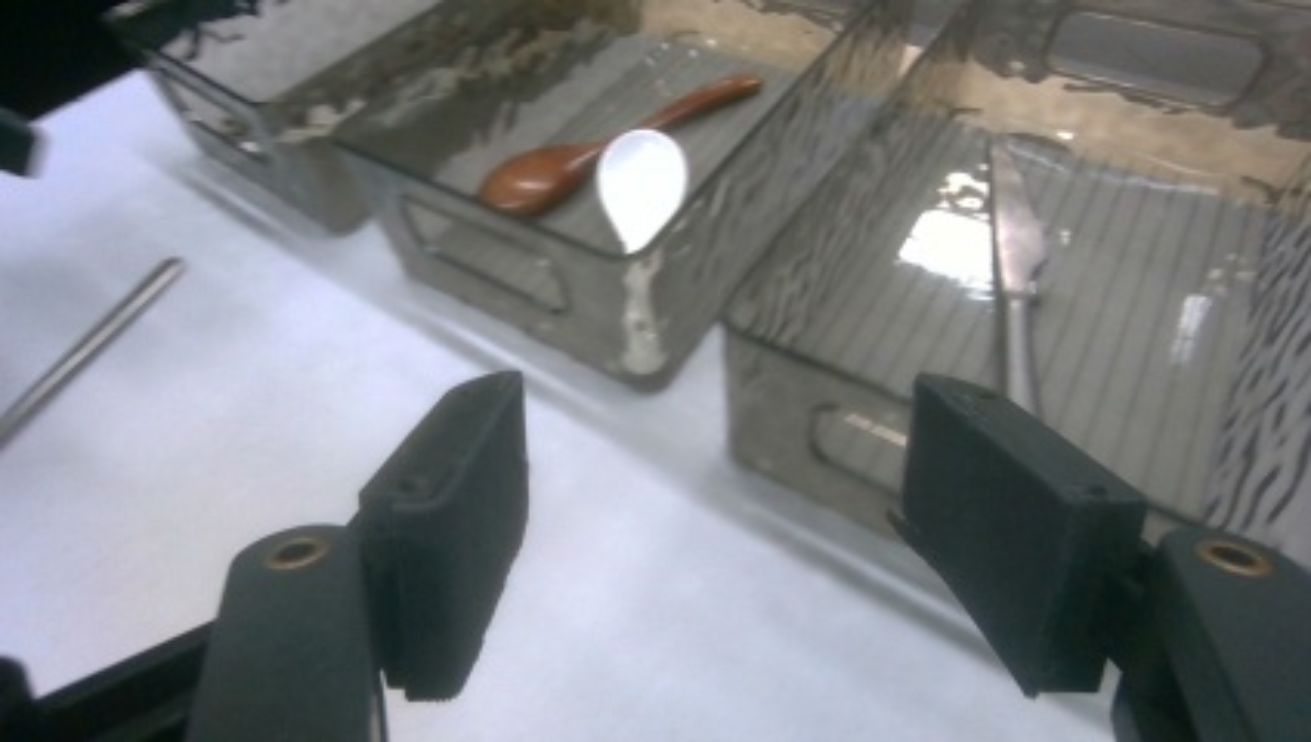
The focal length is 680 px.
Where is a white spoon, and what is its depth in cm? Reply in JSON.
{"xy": [644, 162], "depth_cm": 32.4}
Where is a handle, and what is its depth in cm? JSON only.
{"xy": [712, 97], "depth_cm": 37.4}
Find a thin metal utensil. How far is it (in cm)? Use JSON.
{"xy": [156, 282], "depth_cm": 33.7}
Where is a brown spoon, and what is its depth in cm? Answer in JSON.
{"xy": [542, 174], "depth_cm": 33.5}
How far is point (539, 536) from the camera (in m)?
0.240
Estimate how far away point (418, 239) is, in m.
0.286
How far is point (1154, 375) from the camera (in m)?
0.256
